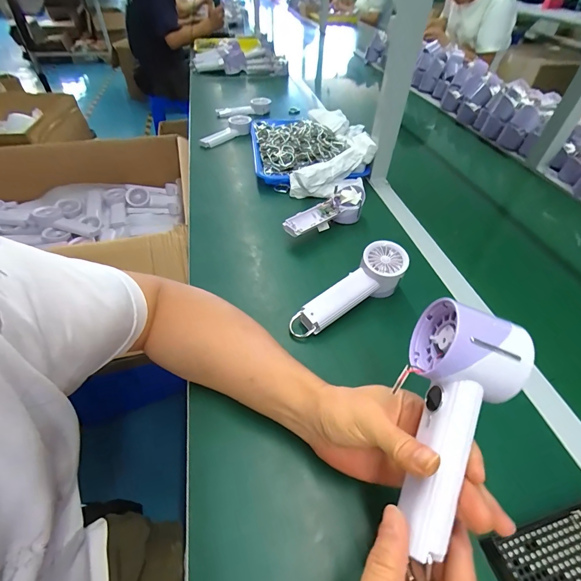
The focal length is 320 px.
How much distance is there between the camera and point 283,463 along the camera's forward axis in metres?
0.33

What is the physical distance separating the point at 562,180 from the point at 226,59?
1.20 m

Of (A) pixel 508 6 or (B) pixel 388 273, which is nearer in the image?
(B) pixel 388 273

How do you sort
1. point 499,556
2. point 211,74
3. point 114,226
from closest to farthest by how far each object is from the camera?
1. point 499,556
2. point 114,226
3. point 211,74

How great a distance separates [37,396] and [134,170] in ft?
2.76

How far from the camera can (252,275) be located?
517 mm

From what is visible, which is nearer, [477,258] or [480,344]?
[480,344]

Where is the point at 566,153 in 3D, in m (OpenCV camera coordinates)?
(0.670, -0.331, 0.778)

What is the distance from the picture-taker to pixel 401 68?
57.3 centimetres

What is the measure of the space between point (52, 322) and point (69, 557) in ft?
0.88

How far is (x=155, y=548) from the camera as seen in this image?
15.60 inches

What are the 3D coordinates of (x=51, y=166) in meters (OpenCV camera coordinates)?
(-0.643, -0.333, 0.863)

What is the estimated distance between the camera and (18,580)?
248 mm

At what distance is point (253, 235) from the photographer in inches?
23.37

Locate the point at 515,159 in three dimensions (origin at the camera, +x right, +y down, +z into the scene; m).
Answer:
(0.602, -0.352, 0.859)

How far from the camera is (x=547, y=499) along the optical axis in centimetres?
31.7

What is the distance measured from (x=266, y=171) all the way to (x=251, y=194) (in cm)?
7.7

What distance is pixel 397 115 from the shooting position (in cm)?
64.0

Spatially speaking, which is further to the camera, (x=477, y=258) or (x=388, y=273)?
(x=477, y=258)

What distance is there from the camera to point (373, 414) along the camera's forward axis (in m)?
0.25

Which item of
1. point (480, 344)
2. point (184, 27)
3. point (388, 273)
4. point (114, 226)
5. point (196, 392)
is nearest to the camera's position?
point (480, 344)

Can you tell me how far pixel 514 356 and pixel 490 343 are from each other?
0.02 meters

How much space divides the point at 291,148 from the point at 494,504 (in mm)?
717
